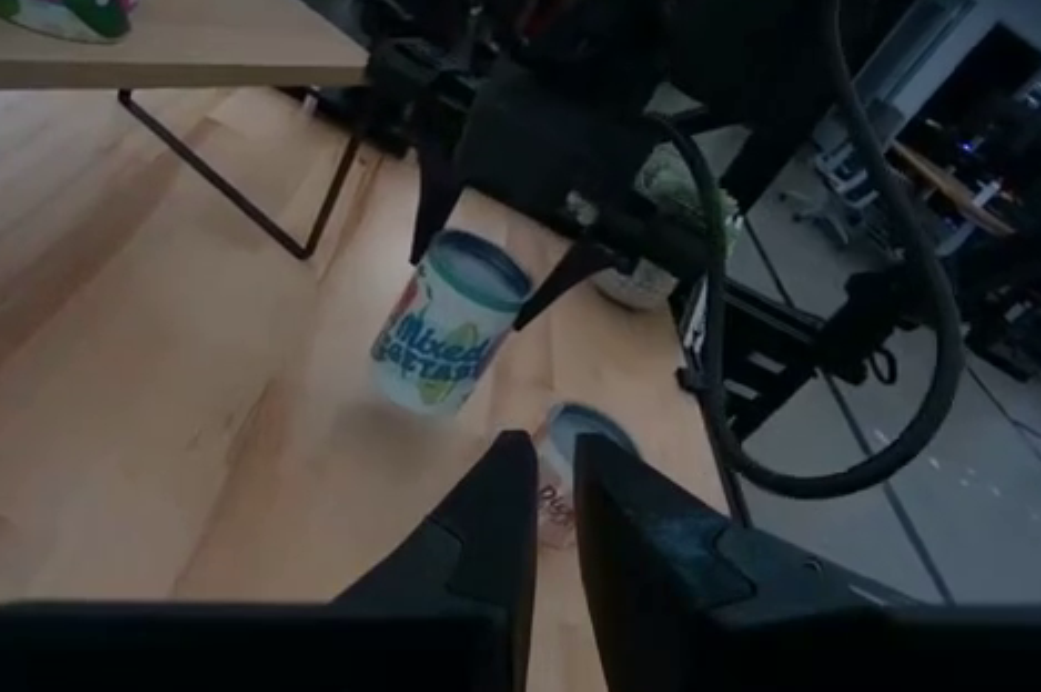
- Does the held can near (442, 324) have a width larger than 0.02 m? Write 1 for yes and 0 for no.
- 1
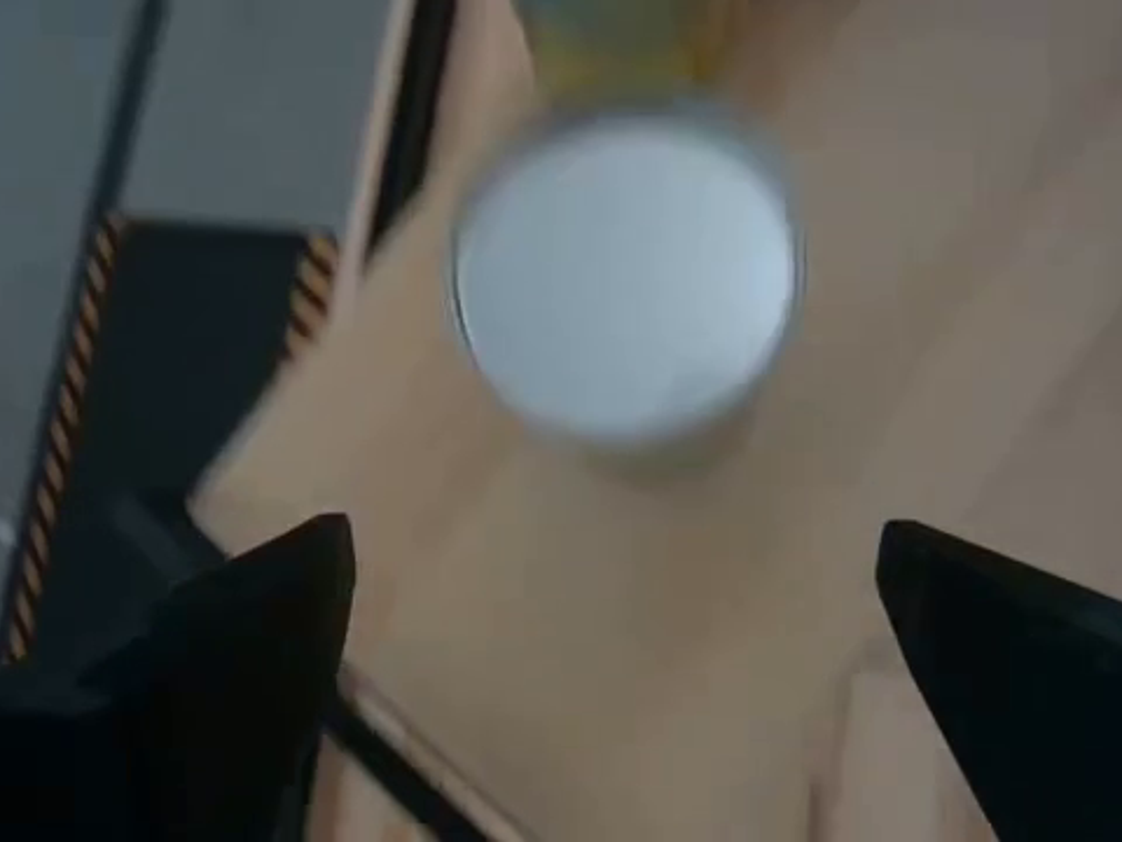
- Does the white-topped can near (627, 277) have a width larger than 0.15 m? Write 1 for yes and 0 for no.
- 0
